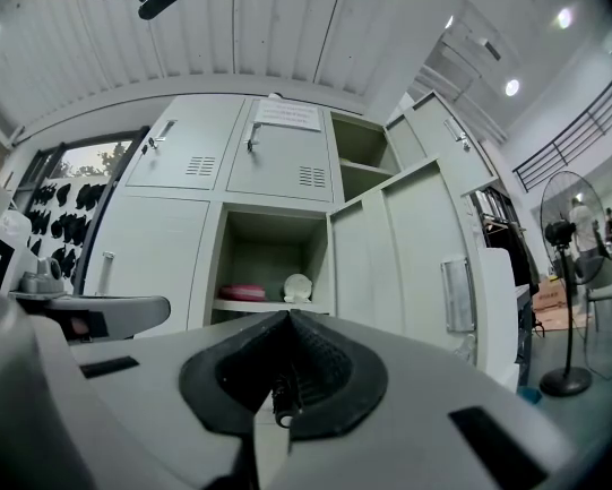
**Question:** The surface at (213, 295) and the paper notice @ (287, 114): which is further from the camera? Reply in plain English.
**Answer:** Depth comparison of the surface at (213, 295) and the paper notice @ (287, 114): the farther is the paper notice @ (287, 114).

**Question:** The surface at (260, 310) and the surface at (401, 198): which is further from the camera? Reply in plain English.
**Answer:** Depth comparison of the surface at (260, 310) and the surface at (401, 198): the farther is the surface at (260, 310).

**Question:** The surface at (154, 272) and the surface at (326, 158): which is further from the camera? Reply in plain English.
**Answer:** Depth comparison of the surface at (154, 272) and the surface at (326, 158): the farther is the surface at (326, 158).

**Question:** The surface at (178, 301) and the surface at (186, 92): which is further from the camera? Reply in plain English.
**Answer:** Depth comparison of the surface at (178, 301) and the surface at (186, 92): the farther is the surface at (186, 92).

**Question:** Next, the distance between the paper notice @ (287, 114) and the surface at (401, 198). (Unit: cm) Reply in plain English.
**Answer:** The real-world distance between the paper notice @ (287, 114) and the surface at (401, 198) is approximately 47.0 cm.

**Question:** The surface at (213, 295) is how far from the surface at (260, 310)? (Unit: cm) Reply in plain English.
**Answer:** Measured in 3D, the distance from the surface at (260, 310) to the surface at (213, 295) is 10.6 cm.

